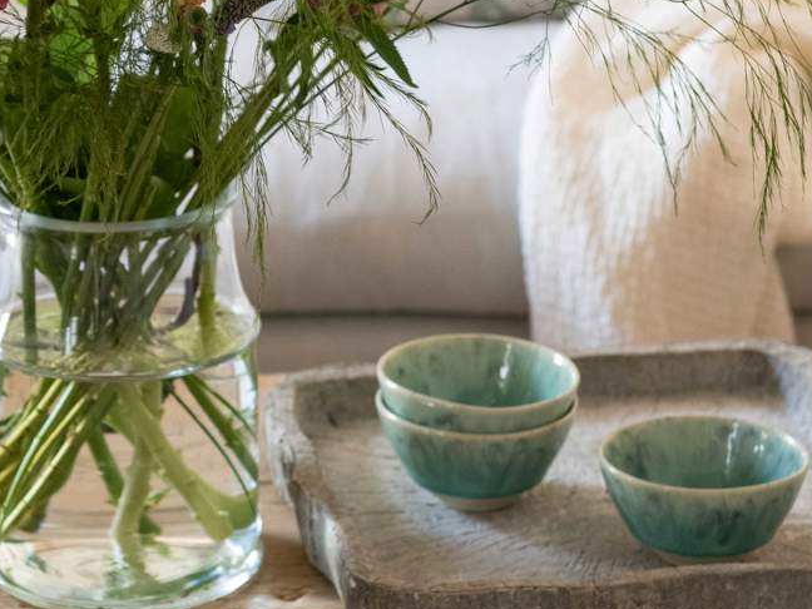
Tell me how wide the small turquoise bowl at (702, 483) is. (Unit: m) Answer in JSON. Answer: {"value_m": 0.109}
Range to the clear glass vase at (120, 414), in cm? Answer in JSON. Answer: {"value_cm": 175.6}
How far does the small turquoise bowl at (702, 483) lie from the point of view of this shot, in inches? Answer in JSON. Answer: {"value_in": 71.8}
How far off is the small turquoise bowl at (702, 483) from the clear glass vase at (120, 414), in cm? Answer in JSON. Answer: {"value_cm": 33.9}
